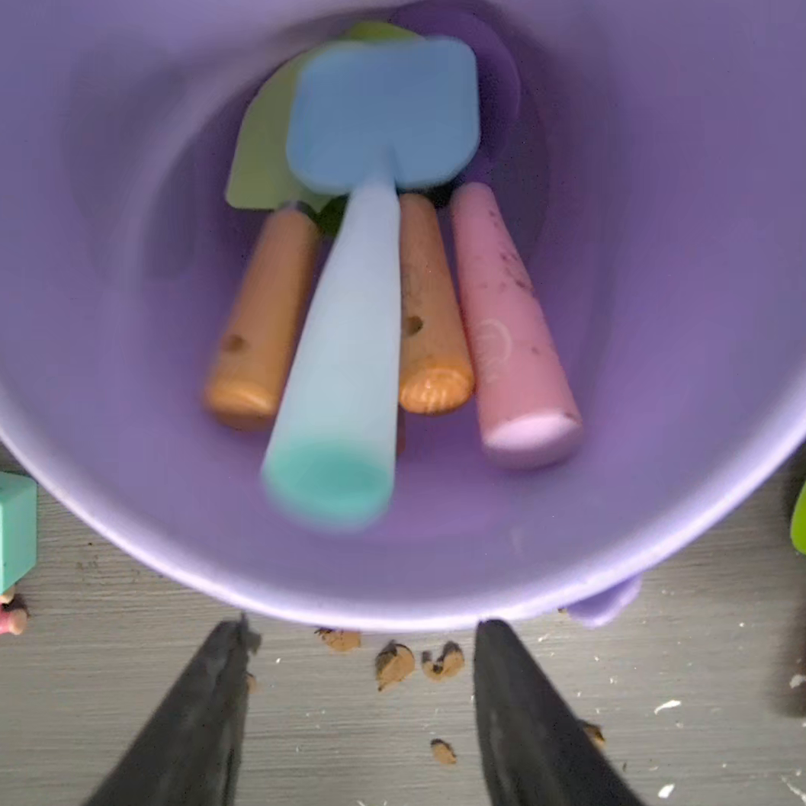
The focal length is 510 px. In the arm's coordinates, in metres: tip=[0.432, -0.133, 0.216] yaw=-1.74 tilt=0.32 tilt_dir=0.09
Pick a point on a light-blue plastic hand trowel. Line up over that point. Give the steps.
Light-blue plastic hand trowel: at (386, 107)
Where the gripper would land: (360, 598)
Error right in the picture ~ 0.004 m
Error up in the picture ~ 0.114 m
Picture right, in the arm's axes = (cos(yaw), sin(yaw)) = (cos(-1.74), sin(-1.74)) = (-0.168, -0.986)
Picture up, in the arm's axes = (-sin(yaw), cos(yaw)) = (0.986, -0.168)
Move = error right * picture right + error up * picture up = 0.004 * (-0.168, -0.986) + 0.114 * (0.986, -0.168) = (0.112, -0.023) m
Goal = tip + move = (0.432, -0.133) + (0.112, -0.023) = (0.544, -0.156) m
Distance to move = sqrt(0.112**2 + (-0.023)**2) = 0.114 m
Lined up before the move (within 0.02 m)? 0.114 >= 0.02, so no
